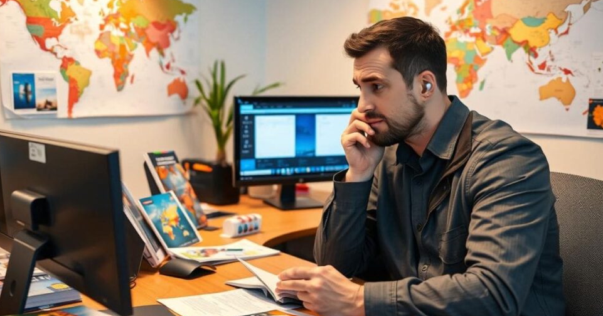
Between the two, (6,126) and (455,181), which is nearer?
(455,181)

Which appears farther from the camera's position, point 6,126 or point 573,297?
point 6,126

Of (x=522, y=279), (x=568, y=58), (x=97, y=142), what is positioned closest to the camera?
(x=522, y=279)

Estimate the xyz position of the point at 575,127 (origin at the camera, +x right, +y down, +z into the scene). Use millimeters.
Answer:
(1085, -122, 2435)

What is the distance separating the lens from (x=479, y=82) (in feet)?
9.00

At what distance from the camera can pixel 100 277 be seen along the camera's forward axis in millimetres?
1119

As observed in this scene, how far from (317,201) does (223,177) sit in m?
0.45

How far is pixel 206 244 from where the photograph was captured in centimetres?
213

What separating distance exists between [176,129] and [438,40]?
1895mm

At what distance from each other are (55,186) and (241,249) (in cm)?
93

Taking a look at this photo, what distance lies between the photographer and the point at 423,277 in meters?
1.61

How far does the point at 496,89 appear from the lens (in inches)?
106

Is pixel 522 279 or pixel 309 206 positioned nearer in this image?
pixel 522 279

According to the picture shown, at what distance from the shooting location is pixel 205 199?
9.20 ft

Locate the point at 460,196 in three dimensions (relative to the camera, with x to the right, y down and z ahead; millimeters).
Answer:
(388, 94, 1509)

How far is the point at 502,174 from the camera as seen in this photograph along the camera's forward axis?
1.42m

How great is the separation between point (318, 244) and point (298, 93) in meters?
1.83

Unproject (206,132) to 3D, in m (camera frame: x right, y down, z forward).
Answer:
(-0.52, -0.14, 3.41)

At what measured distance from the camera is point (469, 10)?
2.75m

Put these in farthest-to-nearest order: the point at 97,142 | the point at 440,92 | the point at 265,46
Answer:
the point at 265,46 → the point at 97,142 → the point at 440,92

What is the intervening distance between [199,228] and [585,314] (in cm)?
139

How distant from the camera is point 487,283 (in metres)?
1.30

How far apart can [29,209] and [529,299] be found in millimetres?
1119
